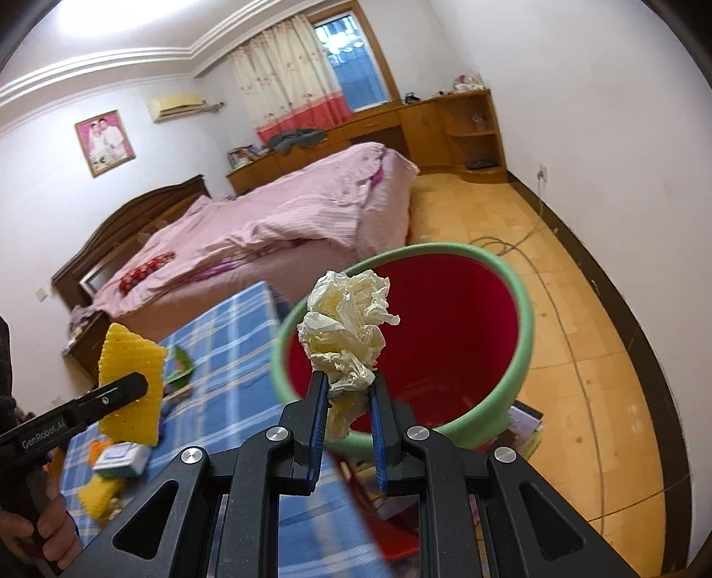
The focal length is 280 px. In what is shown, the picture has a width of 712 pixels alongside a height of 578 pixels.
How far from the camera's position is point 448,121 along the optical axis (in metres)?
2.103

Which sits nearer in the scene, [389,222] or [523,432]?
[523,432]

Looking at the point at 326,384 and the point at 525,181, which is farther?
the point at 525,181

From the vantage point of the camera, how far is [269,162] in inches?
120.76

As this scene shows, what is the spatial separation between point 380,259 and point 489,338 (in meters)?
0.166

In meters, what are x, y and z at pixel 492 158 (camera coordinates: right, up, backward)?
(1.213, 1.175, -2.111)

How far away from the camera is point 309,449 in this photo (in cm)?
7.0

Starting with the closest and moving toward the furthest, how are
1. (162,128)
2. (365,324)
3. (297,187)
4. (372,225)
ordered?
(365,324) < (372,225) < (297,187) < (162,128)

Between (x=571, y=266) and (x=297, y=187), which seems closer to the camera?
(x=571, y=266)

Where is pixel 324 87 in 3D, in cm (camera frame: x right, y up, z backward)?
(-34.3, 233.8, -264.2)

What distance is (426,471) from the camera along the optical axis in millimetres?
61

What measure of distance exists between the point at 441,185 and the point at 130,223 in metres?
2.816

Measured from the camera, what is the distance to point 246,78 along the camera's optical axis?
264.2 centimetres

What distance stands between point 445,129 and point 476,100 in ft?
1.517

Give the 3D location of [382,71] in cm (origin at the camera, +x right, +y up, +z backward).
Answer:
(31.7, 249.8, -252.2)

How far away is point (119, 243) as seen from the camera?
1.755 m

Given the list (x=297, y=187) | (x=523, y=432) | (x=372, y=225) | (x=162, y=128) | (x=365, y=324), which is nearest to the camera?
(x=365, y=324)

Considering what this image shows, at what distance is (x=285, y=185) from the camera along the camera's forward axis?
178.0cm

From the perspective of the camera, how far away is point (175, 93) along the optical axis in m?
2.258

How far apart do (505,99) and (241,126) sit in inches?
127.17

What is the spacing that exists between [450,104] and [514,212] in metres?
1.211

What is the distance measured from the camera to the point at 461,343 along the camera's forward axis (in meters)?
0.375

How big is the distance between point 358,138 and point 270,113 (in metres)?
1.247
